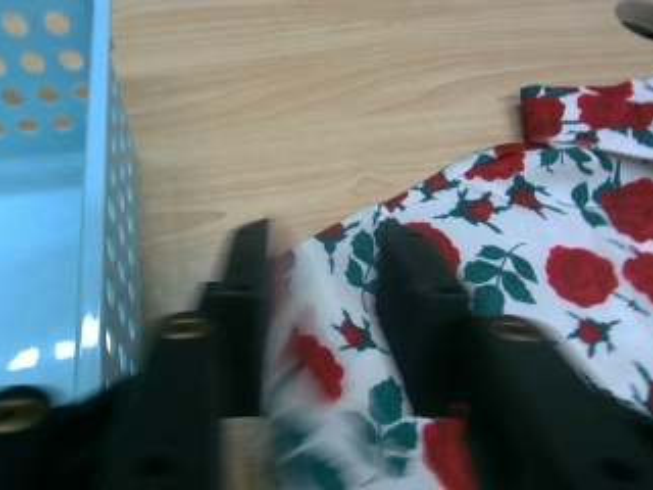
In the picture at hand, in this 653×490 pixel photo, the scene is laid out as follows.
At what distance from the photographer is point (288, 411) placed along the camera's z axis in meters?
0.167

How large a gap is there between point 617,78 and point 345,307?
241 mm

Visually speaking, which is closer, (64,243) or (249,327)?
(249,327)

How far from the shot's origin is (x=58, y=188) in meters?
0.200

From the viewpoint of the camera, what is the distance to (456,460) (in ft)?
0.547

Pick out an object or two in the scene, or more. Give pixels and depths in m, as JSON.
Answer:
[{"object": "sleeve cloth", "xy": [331, 337], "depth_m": 0.184}]

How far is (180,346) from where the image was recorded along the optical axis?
0.219ft

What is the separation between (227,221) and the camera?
205 millimetres

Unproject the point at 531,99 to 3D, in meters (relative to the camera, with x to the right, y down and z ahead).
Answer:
(0.111, -0.080, 0.253)

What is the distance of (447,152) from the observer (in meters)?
0.245

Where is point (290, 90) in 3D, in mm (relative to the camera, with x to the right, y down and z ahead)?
(-21, -89, 254)

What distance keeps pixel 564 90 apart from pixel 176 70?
0.217m

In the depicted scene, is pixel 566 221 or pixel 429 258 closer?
pixel 429 258

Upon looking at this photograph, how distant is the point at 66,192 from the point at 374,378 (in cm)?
16.4

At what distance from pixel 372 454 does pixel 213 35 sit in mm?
250

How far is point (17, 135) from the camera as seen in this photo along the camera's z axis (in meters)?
0.193

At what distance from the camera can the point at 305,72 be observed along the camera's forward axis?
263 millimetres

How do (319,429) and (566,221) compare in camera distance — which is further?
(566,221)
